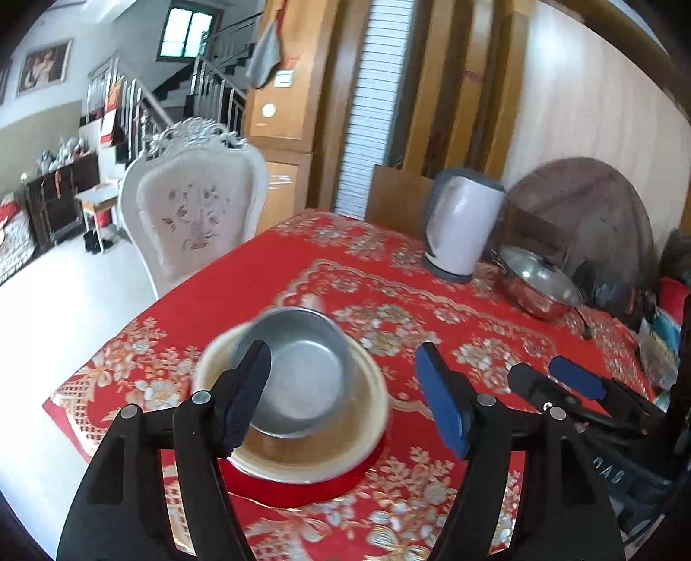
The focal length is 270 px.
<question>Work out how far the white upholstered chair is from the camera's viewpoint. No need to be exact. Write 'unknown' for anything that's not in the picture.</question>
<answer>As far as I can tell, the white upholstered chair is 71 cm from the camera.</answer>
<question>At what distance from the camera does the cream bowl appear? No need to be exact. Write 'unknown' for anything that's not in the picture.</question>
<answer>The camera sees the cream bowl at a depth of 17 cm.</answer>
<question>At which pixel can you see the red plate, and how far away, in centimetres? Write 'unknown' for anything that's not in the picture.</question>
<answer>x=302, y=489, 16 cm</answer>
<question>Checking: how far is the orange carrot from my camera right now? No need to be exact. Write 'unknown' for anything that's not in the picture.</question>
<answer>unknown</answer>
